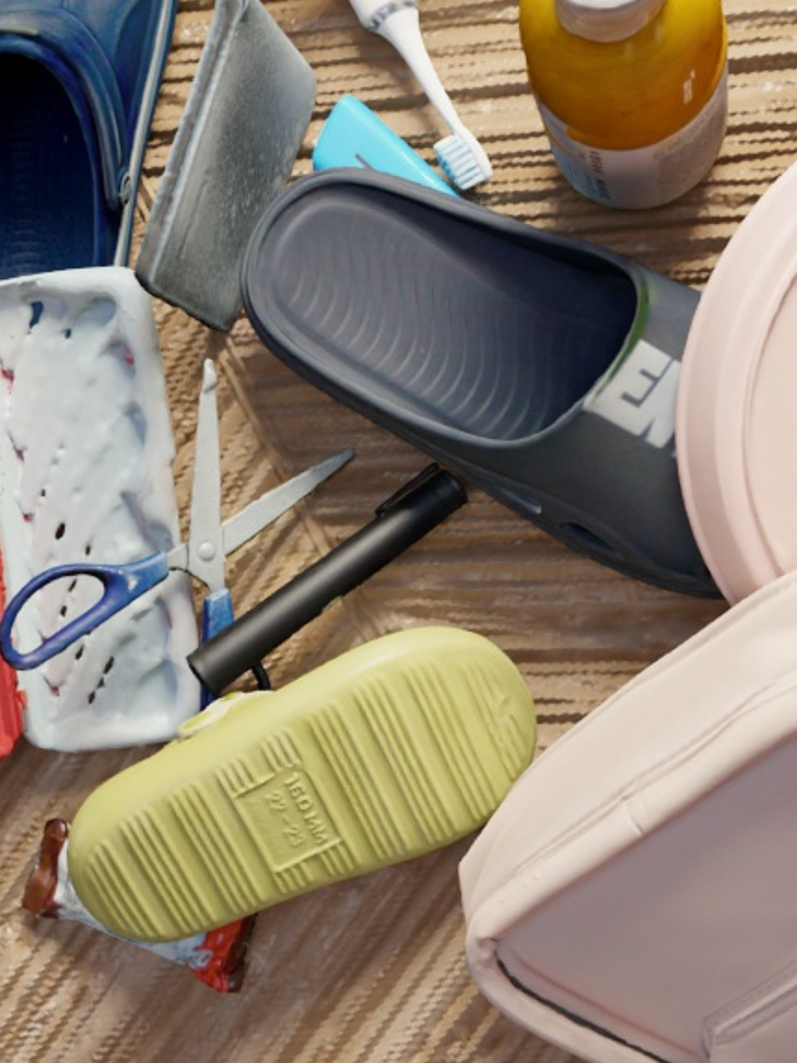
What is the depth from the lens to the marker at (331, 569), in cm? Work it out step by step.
Edge pixels: (197, 681), (457, 478)
Physical size parallel to the image plane ~ 13.3 cm
Size in the image = sqrt((457 - 197)**2 + (681 - 478)**2) = 330 px
Focal length ~ 1700 px
Distance from the camera = focal length * physical size / size in the image = 1700 * 13.3 / 330 = 68.5 cm
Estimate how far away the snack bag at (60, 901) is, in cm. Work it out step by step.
Edge pixels: (35, 861), (249, 949)
Physical size parallel to the image plane ~ 9.8 cm
Size in the image = sqrt((249 - 35)**2 + (949 - 861)**2) = 231 px
Distance from the camera = focal length * physical size / size in the image = 1700 * 9.8 / 231 = 72.1 cm
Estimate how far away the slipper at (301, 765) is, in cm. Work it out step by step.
Edge pixels: (67, 877), (531, 696)
Physical size parallel to the image plane ~ 19.5 cm
Size in the image = sqrt((531 - 67)**2 + (877 - 696)**2) = 498 px
Distance from the camera = focal length * physical size / size in the image = 1700 * 19.5 / 498 = 66.6 cm
